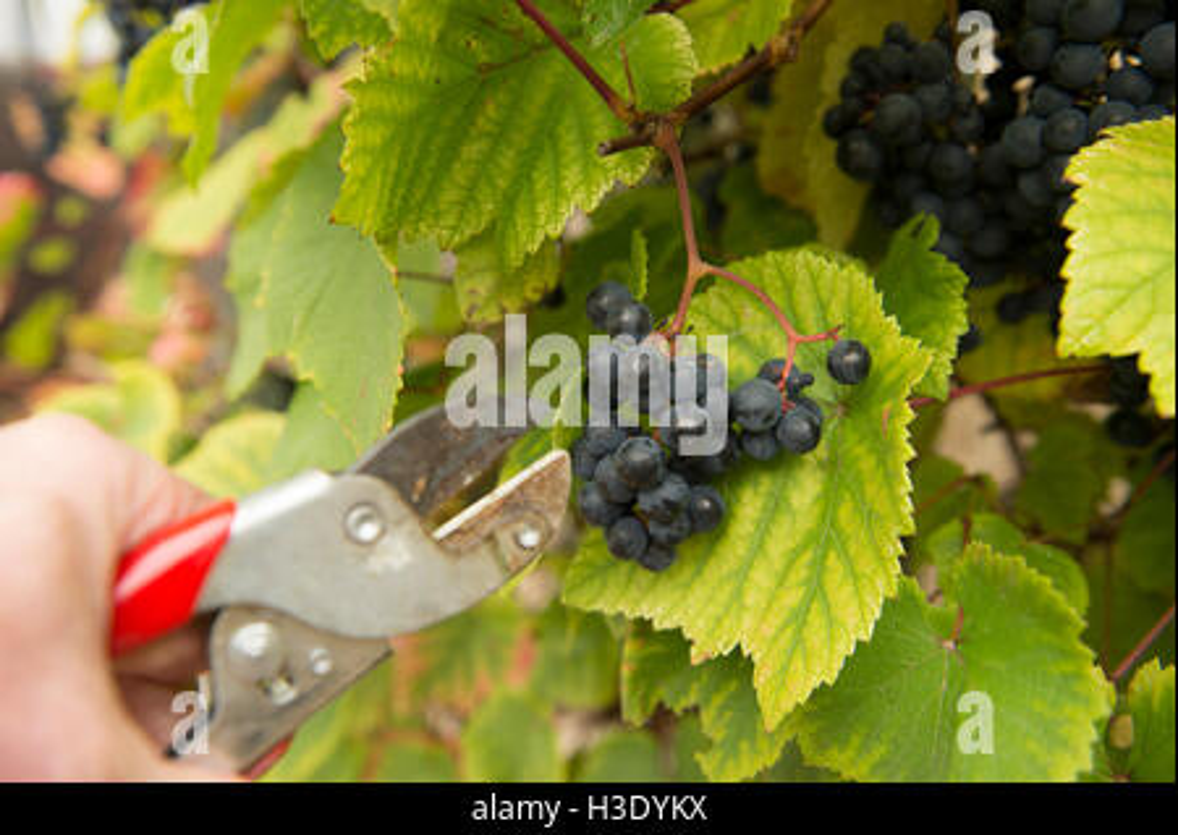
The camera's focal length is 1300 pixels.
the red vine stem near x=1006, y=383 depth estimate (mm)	402
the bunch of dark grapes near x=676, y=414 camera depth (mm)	332
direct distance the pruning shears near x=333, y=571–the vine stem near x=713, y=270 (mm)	131
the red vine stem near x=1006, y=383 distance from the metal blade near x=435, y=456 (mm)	180
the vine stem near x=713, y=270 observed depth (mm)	359
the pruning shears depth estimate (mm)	335
